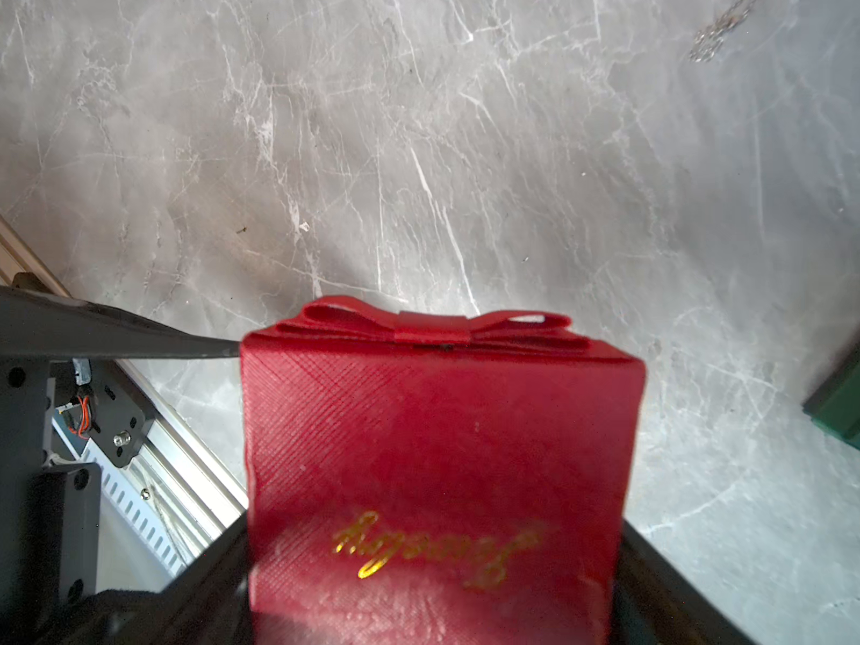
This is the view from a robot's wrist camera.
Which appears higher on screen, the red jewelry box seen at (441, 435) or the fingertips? the red jewelry box seen at (441, 435)
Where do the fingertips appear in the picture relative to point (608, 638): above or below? above
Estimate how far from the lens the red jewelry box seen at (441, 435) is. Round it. 0.07 meters
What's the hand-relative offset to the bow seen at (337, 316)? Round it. left 0.02 meters, up 0.05 meters, forward 0.01 meters
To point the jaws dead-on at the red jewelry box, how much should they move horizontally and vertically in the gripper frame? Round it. right 0.00 meters, up 0.03 meters
